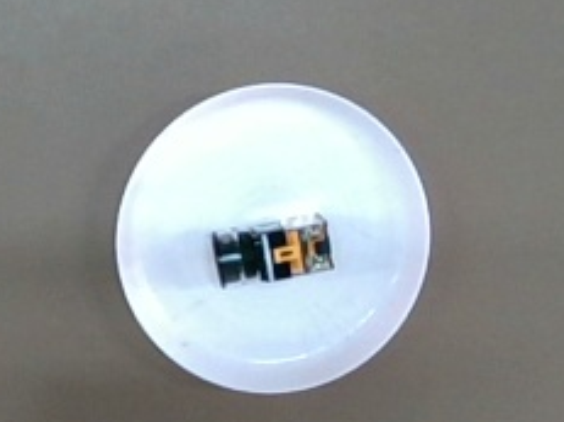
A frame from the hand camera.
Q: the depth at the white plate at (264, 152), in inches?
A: 22.2 inches
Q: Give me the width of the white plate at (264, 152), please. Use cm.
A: 18.6 centimetres
